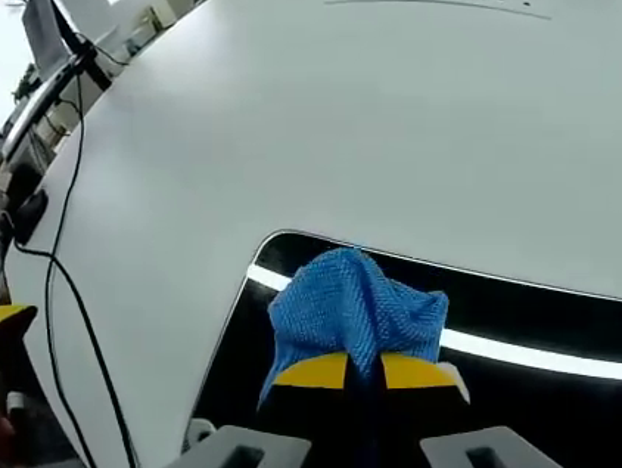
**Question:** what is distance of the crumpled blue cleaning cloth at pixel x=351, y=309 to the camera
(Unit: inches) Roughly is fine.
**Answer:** approx. 4 inches

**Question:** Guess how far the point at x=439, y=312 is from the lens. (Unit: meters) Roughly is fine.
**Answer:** approx. 0.11 meters

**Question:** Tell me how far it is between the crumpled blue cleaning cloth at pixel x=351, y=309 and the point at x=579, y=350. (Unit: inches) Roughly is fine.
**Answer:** approx. 4 inches

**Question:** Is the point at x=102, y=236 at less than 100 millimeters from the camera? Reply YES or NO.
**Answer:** NO

